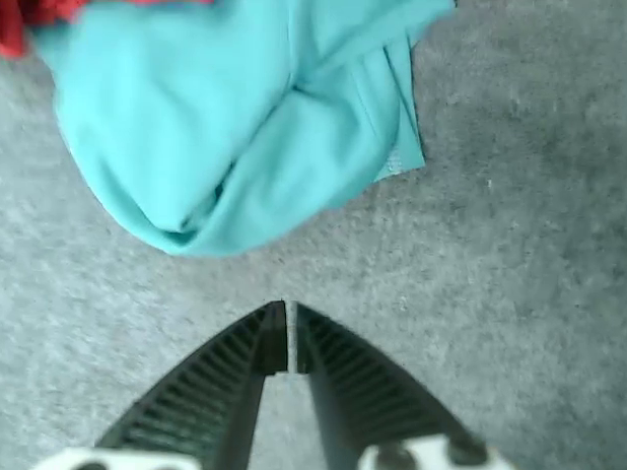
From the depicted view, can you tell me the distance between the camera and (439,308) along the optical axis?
245 millimetres

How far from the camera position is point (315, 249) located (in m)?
0.25

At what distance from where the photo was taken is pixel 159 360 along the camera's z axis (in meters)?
0.27

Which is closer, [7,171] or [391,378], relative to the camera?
[391,378]

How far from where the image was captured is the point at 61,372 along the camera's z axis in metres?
0.28

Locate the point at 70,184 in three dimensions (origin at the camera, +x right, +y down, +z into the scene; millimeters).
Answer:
(-140, -29, 265)

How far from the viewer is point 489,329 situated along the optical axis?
0.795 ft

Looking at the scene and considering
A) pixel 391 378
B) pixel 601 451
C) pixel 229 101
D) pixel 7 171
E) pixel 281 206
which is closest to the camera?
pixel 391 378

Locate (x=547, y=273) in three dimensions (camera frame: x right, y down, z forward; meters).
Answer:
(0.119, 0.020, 0.235)

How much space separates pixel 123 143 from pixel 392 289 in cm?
15.1

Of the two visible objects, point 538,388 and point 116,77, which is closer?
point 116,77

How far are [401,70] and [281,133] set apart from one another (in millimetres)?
69

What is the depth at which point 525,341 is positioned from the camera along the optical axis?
0.790ft

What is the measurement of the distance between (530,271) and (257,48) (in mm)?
172

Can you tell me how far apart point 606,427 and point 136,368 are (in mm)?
263

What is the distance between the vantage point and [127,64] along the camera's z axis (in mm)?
200

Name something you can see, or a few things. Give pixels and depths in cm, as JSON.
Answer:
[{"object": "red shirt", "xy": [50, 7], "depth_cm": 21.8}, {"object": "teal shirt", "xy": [242, 123], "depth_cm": 19.5}]

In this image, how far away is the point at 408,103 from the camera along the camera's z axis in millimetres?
229
